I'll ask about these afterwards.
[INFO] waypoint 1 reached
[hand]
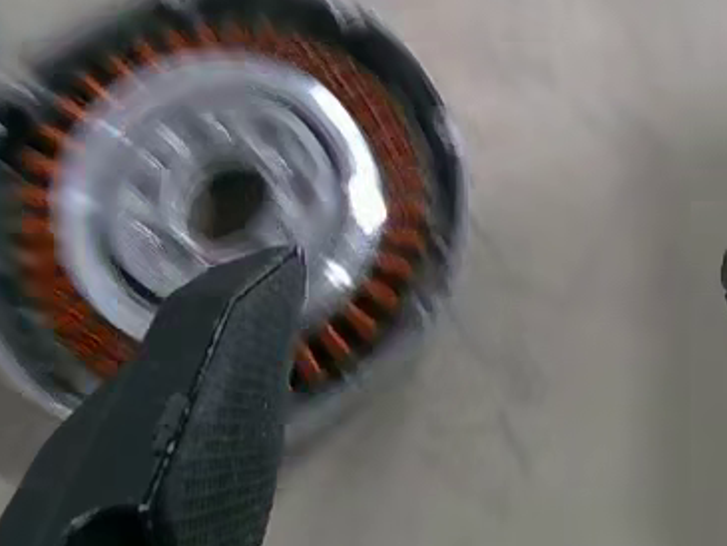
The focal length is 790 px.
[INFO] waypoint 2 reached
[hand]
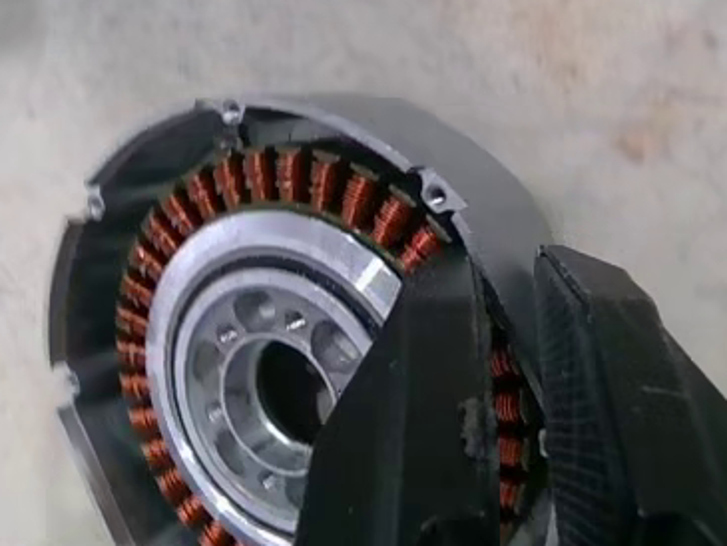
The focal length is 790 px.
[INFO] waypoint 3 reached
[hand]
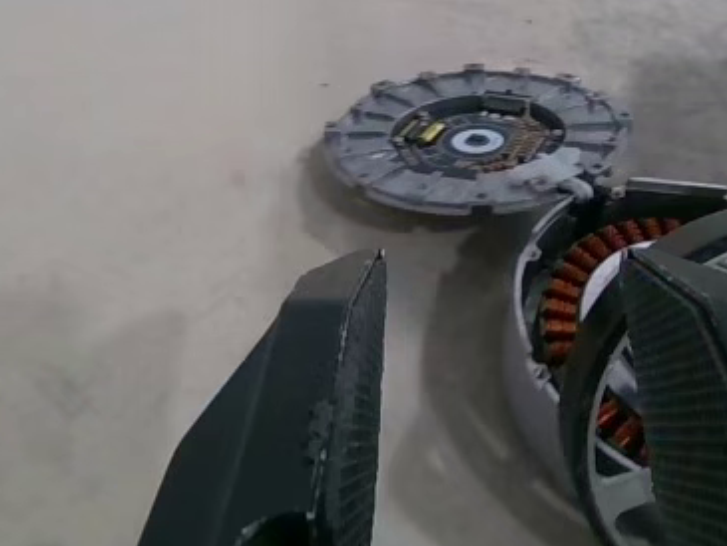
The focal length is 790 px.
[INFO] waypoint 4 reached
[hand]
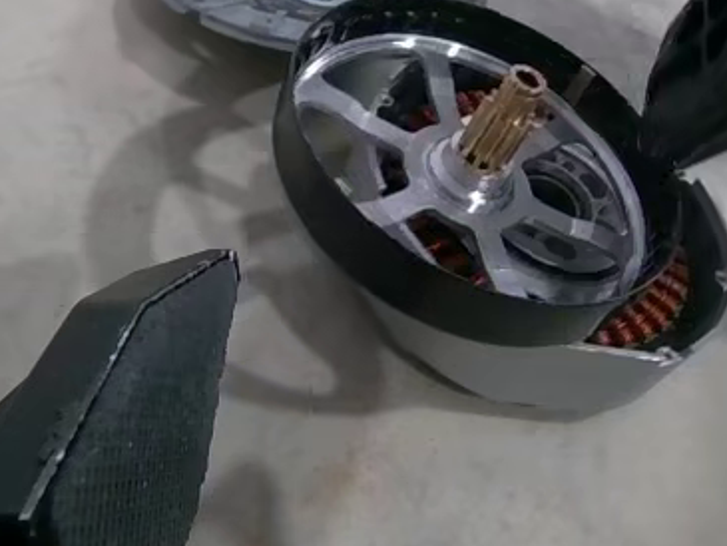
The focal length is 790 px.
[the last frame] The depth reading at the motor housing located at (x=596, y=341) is 16.3 centimetres.
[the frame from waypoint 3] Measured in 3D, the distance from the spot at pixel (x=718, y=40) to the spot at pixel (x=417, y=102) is 14.1 centimetres.
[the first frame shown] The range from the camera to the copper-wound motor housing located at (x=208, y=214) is 16.0 centimetres.
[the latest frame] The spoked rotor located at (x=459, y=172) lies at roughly 16.6 centimetres from the camera.
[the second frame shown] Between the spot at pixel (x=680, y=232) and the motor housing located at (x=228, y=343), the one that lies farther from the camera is the motor housing located at (x=228, y=343).
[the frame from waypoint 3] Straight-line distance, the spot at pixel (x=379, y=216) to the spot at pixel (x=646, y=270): 12.8 centimetres.
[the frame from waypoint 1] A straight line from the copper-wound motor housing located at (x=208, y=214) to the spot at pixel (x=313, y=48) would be 4.0 centimetres long.
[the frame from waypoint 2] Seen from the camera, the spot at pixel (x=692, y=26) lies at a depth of 9.7 centimetres.
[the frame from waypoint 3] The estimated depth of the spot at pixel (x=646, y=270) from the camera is 9.8 centimetres.
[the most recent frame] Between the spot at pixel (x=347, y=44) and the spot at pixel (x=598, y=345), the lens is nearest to the spot at pixel (x=598, y=345).
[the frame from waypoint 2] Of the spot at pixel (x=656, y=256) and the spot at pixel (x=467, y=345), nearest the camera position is the spot at pixel (x=467, y=345).
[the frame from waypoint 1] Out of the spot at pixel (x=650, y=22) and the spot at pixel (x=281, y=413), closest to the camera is the spot at pixel (x=281, y=413).
